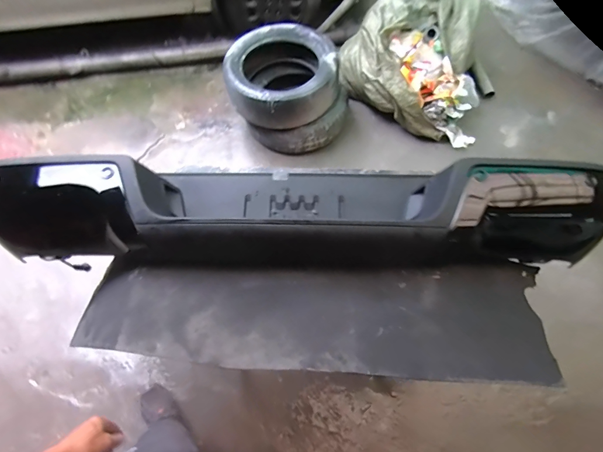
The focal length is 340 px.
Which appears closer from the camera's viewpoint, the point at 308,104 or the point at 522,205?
the point at 522,205

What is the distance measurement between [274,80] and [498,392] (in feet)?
5.750

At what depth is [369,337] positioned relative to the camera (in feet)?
2.530

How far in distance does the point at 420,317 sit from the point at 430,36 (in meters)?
1.621

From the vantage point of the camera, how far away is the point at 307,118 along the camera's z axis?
1.589 meters

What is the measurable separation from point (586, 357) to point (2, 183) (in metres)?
1.996

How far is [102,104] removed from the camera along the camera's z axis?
75.61 inches

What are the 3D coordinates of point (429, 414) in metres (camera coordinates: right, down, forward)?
(0.476, 0.701, 1.227)

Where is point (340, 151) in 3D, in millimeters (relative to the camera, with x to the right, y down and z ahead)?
(207, -393, 1811)

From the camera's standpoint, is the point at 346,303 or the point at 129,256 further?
the point at 129,256

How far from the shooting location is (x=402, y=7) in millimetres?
1751

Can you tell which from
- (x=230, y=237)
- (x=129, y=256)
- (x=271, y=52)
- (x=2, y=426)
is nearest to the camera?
(x=230, y=237)

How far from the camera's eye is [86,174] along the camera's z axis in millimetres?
1055

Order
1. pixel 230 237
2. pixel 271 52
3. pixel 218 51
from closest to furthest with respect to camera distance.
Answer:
pixel 230 237 < pixel 271 52 < pixel 218 51

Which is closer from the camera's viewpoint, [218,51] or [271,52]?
[271,52]

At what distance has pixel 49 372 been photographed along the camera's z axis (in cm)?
128.1

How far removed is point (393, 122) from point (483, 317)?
4.368 feet

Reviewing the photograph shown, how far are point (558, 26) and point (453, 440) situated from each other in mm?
2362

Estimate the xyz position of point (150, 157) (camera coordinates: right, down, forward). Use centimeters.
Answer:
(-80.3, -36.1, 180.4)

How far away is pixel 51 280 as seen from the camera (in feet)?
4.714

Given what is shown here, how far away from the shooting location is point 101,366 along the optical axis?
1290 mm

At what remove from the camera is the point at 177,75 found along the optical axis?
2.045 metres

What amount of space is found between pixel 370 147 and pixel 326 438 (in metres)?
1.366
